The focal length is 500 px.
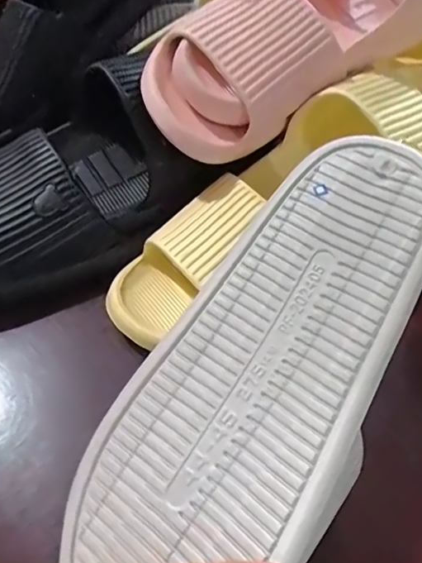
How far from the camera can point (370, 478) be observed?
27.6 cm

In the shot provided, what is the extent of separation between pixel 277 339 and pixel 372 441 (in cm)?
9.1

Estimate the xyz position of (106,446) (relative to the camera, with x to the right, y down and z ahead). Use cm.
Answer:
(-5.3, 8.3, 26.0)

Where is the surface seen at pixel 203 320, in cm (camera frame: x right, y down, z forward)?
(-0.4, 2.1, 26.9)

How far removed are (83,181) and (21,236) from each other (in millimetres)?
64

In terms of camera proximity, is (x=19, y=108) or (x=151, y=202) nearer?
(x=151, y=202)

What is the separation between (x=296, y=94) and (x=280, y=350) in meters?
0.19

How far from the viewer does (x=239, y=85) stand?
0.32 meters

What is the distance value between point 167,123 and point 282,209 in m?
0.11

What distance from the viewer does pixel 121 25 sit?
43.3cm

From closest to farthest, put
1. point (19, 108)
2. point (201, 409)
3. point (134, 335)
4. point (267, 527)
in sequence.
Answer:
1. point (267, 527)
2. point (201, 409)
3. point (134, 335)
4. point (19, 108)

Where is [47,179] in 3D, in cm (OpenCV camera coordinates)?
(-11.2, -7.0, 34.4)

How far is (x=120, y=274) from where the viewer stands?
348mm

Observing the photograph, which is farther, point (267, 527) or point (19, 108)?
point (19, 108)

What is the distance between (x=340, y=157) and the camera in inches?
10.61

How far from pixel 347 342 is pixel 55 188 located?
0.722ft

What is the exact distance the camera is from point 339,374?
238 mm

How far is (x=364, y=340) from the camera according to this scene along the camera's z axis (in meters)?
0.24

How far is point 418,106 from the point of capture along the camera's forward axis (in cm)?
34.5

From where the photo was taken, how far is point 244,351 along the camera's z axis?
0.26 meters

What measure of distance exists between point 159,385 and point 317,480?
0.09 metres

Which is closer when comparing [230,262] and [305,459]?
[305,459]

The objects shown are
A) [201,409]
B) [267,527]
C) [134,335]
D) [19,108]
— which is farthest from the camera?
[19,108]
